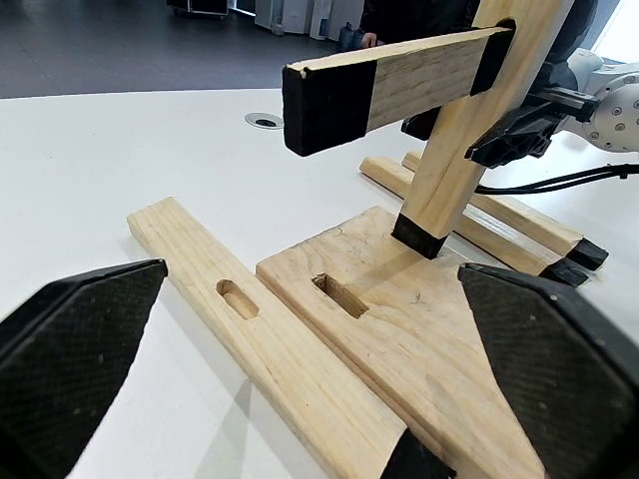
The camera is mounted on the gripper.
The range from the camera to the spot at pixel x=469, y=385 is 0.15 m.
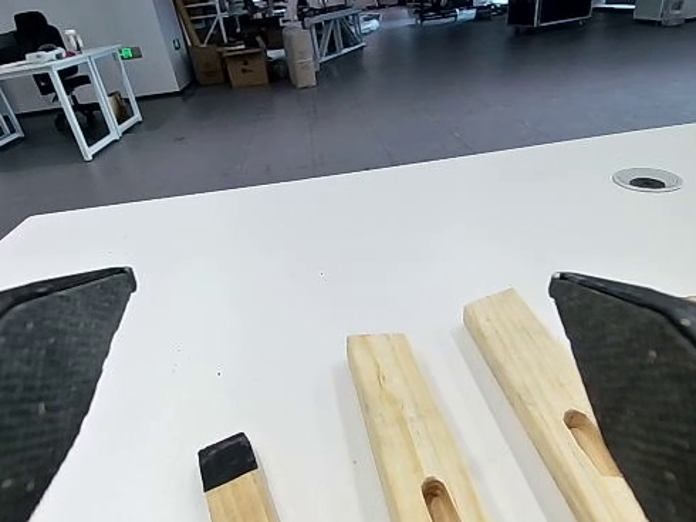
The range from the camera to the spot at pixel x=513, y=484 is 0.19 m.
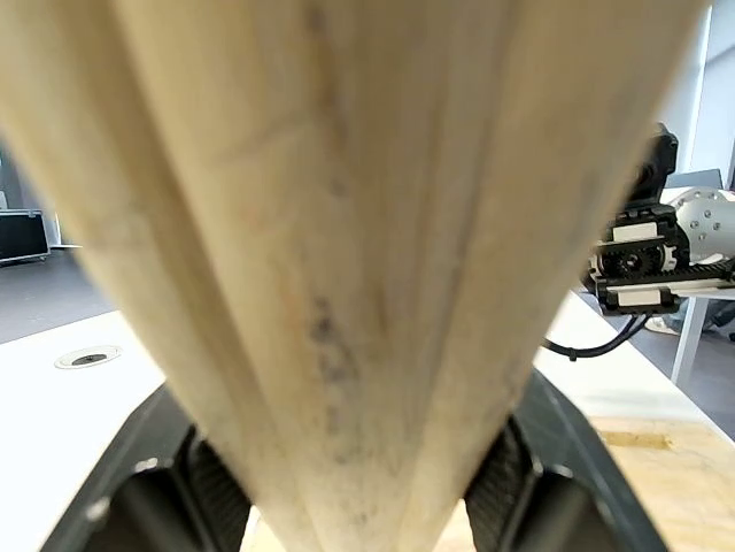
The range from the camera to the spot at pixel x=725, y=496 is 0.21 m.
